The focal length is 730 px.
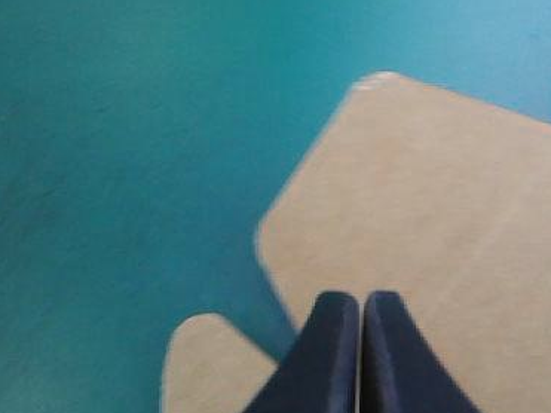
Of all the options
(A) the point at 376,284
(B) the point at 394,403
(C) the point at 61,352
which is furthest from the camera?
(C) the point at 61,352

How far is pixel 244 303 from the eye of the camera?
418 mm

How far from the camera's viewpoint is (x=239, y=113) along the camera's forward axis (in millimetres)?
454

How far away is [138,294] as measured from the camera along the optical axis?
434 millimetres

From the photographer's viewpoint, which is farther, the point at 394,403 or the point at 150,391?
the point at 150,391

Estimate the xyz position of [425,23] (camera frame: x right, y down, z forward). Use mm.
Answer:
(96, -118, 459)

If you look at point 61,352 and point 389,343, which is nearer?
point 389,343

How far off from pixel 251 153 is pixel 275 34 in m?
0.084

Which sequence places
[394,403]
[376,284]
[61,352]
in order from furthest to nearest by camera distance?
[61,352] > [376,284] > [394,403]

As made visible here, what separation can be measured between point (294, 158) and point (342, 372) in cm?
34.5

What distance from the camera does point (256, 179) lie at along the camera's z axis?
0.438 metres

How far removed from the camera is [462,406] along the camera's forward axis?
0.085m

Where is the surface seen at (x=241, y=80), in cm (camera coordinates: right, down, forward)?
(-2.2, -7.9, 46.0)

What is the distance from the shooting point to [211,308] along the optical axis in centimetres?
42.2

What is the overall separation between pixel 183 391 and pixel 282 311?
0.220 feet

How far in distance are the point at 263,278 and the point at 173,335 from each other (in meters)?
0.059

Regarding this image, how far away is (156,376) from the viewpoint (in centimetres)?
42.2

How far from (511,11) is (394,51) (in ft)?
0.258

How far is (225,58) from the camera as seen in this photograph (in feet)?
1.536

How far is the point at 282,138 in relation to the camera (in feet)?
1.450

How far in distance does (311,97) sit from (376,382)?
367 mm

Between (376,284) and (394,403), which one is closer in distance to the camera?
(394,403)

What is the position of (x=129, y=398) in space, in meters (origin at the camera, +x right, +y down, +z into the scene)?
(-0.079, 0.105, 0.424)
